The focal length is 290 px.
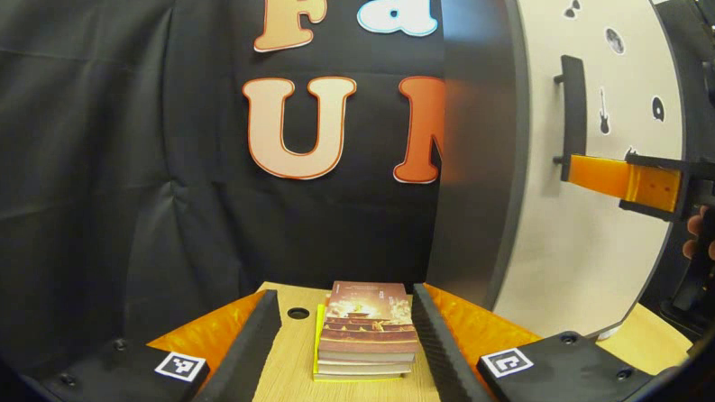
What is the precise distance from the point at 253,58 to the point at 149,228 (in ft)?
2.279

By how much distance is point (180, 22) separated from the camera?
0.694 meters

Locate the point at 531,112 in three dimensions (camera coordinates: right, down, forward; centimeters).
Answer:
(19.4, -10.2, 26.1)

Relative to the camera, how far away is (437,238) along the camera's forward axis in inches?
24.21

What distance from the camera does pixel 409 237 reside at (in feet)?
2.738

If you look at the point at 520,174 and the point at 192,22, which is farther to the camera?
the point at 192,22

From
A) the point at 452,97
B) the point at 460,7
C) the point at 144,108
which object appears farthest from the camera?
the point at 144,108

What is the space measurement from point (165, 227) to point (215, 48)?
711 mm

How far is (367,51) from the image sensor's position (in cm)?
73.4

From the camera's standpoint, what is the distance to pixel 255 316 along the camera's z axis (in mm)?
119

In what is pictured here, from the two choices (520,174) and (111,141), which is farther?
(111,141)

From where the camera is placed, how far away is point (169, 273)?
769mm

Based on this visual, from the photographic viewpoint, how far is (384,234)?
0.843 metres

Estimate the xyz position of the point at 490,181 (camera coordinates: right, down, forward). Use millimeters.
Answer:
(176, -24, 351)

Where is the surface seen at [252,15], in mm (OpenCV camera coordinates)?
(-348, -691, 725)

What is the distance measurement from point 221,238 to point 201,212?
0.124m

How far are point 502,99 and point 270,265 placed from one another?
0.861m

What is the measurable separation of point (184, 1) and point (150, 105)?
1.673ft

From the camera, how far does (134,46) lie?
566 mm

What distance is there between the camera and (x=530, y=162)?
0.900 ft

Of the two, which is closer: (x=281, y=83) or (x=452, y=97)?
(x=452, y=97)

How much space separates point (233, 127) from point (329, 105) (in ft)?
1.069

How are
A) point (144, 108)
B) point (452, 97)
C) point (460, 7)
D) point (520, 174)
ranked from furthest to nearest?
point (144, 108), point (452, 97), point (460, 7), point (520, 174)
